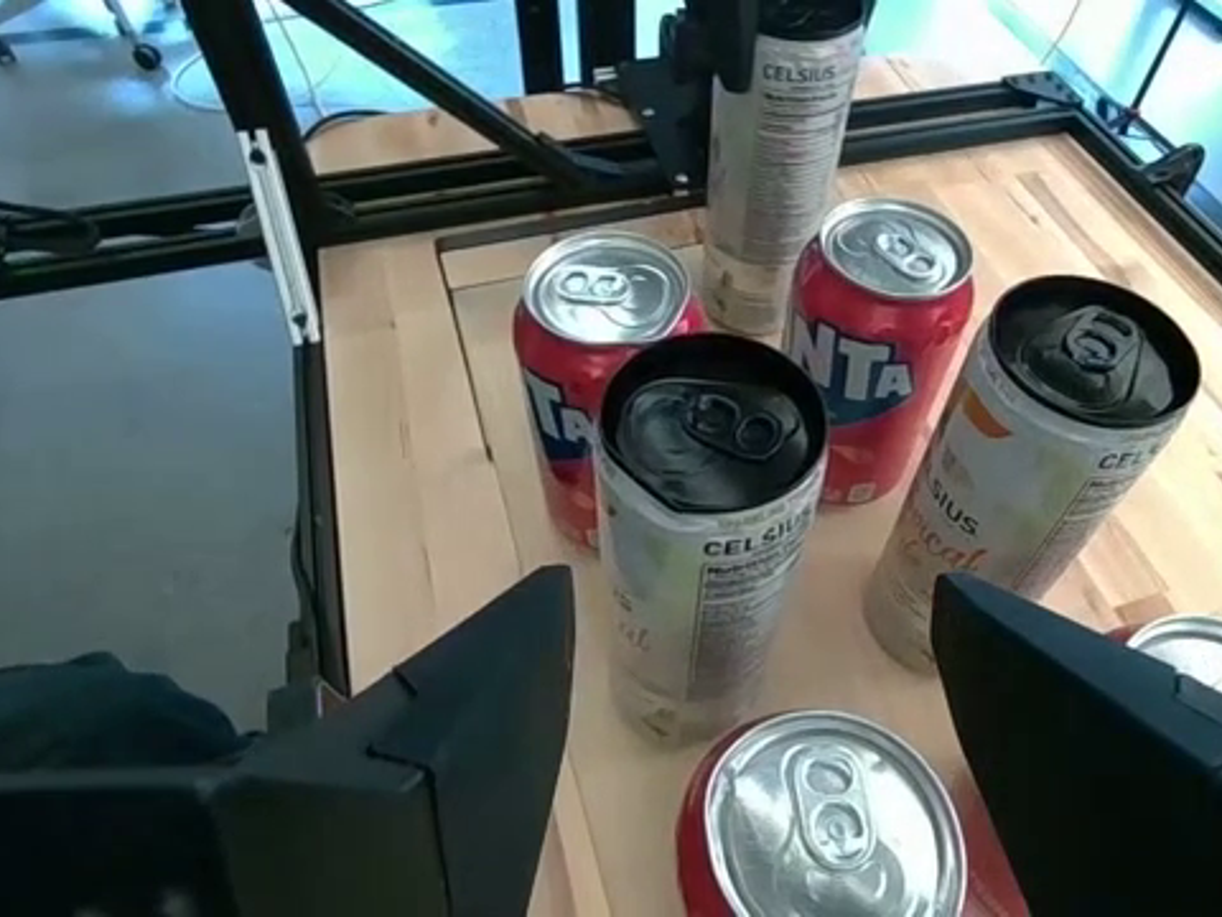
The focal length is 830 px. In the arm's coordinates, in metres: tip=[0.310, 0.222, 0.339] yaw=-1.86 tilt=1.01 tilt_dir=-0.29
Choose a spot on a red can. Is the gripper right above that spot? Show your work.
Red can: pixel (823, 813)
Where the gripper would land: (747, 783)
Gap right in the image ≈ 0.017 m
Gap up in the image ≈ -0.007 m
Image right, in the arm's axes = (cos(yaw), sin(yaw)) = (cos(-1.86), sin(-1.86)) = (-0.285, -0.958)
Image up, in the arm's axes = (-sin(yaw), cos(yaw)) = (0.958, -0.285)
Move = gap right * image right + gap up * image up = 0.017 * (-0.285, -0.958) + (-0.007) * (0.958, -0.285) = (-0.012, -0.014) m
Target = tip + move = (0.310, 0.222) + (-0.012, -0.014) = (0.298, 0.208) m
Distance to move = sqrt((-0.012)^2 + (-0.014)^2) = 0.018 m
Lined up (within 0.02 m)? 0.018 < 0.02, so yes
